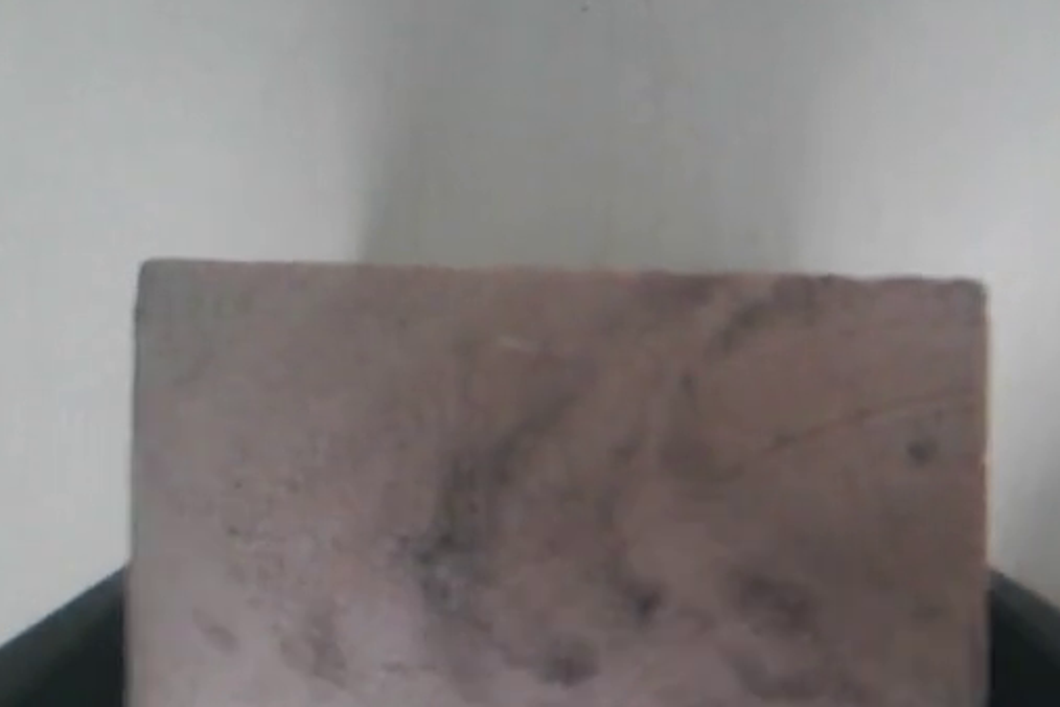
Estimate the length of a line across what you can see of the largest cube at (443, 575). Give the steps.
Physical size ≈ 7.7 cm
Edges: (128, 575), (987, 575)
Size in the image = 987 - 128 = 859 px
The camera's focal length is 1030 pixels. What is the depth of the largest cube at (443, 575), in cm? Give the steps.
Distance = focal length · physical size / size in the image = 1030 · 7.7 / 859 = 9.2 cm
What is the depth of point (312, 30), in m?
0.177
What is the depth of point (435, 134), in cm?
17.7
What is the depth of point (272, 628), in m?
0.090
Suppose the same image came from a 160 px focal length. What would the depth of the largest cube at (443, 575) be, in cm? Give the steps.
Distance = focal length · physical size / size in the image = 160 · 7.7 / 859 = 1.4 cm
